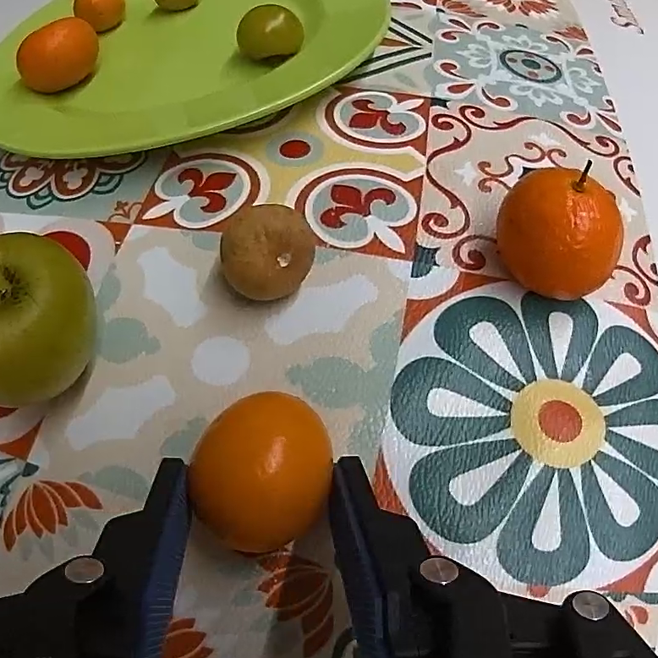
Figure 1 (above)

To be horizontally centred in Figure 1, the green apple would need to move right.
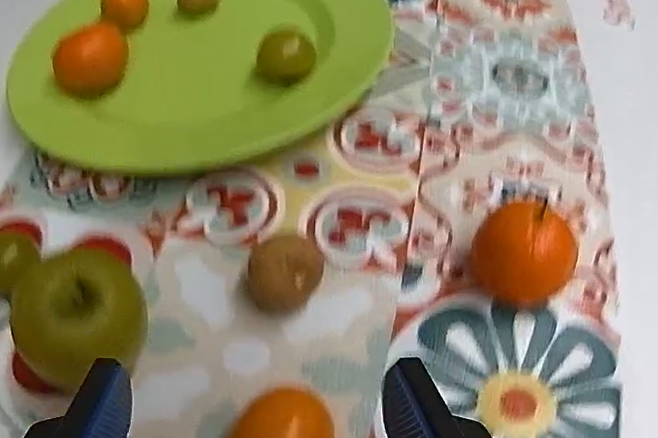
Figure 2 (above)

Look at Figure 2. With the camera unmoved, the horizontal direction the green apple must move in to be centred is right.
